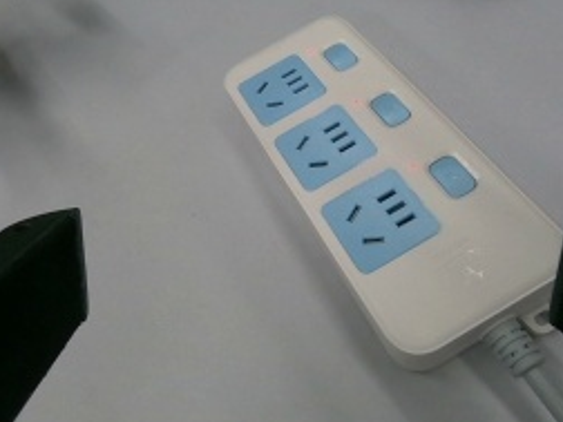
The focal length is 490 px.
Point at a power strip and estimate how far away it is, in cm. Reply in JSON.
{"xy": [443, 244], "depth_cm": 17.1}
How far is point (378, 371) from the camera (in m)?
0.182
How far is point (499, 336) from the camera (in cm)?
15.9
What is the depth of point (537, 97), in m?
0.223
